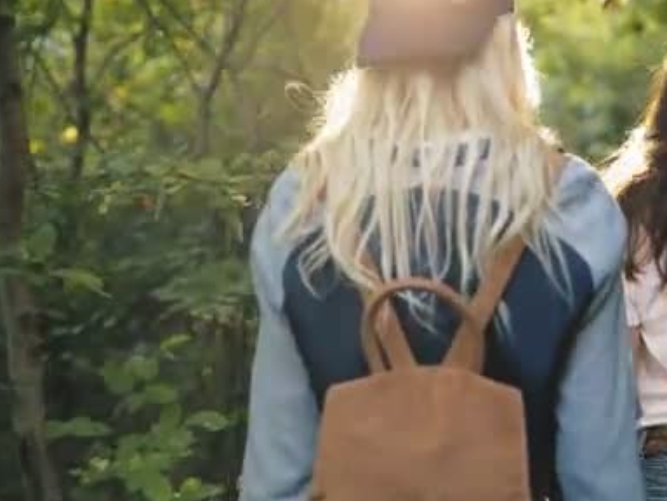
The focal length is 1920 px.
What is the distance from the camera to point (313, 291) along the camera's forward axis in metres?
2.94

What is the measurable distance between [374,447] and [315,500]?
13cm

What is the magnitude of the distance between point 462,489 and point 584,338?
330 mm

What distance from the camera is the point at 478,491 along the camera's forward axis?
279cm

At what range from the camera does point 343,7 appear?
6.18 metres

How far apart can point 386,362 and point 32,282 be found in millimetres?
1791

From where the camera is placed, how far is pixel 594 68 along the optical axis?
1735cm

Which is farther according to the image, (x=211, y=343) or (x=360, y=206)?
(x=211, y=343)

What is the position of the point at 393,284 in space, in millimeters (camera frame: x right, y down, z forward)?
(87, 49, 2790)

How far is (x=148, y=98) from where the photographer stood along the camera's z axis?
281 inches

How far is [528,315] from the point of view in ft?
9.49

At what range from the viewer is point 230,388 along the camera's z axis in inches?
211

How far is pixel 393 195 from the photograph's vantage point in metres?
2.91

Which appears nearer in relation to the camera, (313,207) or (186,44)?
(313,207)

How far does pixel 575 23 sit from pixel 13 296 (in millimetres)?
12414

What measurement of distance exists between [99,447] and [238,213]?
87 cm

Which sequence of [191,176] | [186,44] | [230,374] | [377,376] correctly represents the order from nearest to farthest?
[377,376], [191,176], [230,374], [186,44]

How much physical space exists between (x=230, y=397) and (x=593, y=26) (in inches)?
455

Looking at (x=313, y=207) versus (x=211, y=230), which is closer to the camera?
(x=313, y=207)

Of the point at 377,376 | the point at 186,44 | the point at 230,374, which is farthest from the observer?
the point at 186,44

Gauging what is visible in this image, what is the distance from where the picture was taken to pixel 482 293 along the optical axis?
9.31 feet

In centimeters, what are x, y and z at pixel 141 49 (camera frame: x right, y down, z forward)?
(-63, -66, 639)

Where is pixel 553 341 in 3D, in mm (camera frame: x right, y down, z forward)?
(334, 139, 2911)
